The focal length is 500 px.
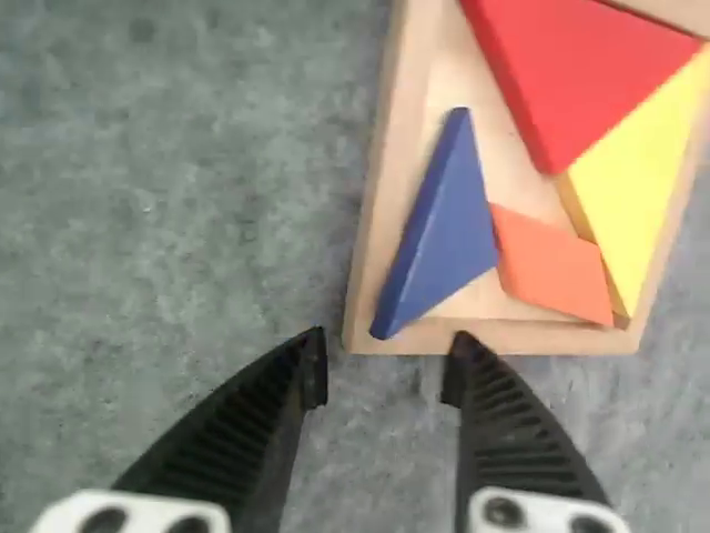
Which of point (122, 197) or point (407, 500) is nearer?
point (122, 197)

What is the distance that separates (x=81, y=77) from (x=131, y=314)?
0.059 m

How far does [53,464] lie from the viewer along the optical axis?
0.448ft

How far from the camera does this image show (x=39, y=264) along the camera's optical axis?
0.122m

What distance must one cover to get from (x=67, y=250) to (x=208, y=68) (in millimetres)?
56

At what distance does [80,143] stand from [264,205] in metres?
0.046

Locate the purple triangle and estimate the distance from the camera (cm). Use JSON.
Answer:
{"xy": [444, 228], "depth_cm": 14.8}

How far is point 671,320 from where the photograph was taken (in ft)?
0.719

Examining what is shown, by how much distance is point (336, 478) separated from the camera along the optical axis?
174mm

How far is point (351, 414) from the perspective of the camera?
0.169m

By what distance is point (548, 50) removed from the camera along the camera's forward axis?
145 millimetres

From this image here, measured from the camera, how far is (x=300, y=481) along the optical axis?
168 mm

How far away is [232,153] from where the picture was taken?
0.433 feet

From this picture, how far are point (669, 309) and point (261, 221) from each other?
182 millimetres

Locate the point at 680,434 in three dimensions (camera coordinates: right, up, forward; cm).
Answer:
(16.3, -8.5, 24.7)

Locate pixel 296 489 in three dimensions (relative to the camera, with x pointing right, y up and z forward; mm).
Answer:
(-17, -76, 169)

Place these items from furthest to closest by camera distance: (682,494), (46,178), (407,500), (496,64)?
(682,494)
(407,500)
(496,64)
(46,178)

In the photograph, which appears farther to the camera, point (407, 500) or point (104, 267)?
point (407, 500)
